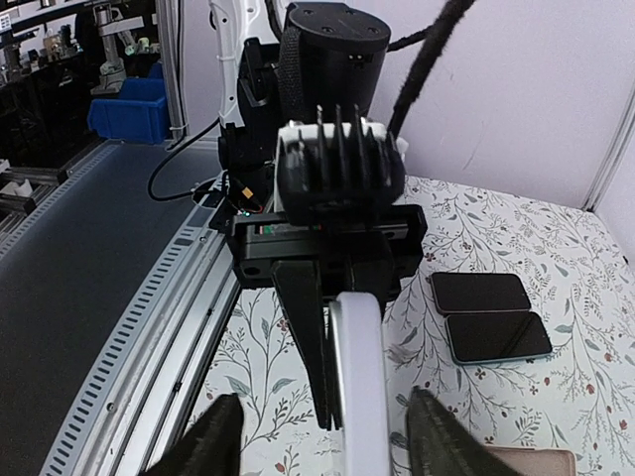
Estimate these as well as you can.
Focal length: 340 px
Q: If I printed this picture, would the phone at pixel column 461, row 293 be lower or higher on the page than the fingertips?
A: In the picture, the phone at pixel column 461, row 293 appears higher than the fingertips.
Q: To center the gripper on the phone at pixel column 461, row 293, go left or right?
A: right
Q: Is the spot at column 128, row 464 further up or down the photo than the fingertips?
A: In the photo, the spot at column 128, row 464 appears further down.
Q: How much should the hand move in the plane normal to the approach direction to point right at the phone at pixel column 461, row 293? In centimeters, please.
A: You'd move 19.2 cm to the right and 16.3 cm down.
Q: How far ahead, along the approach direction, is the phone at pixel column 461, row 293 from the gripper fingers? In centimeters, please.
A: Around 28.8 cm to go.
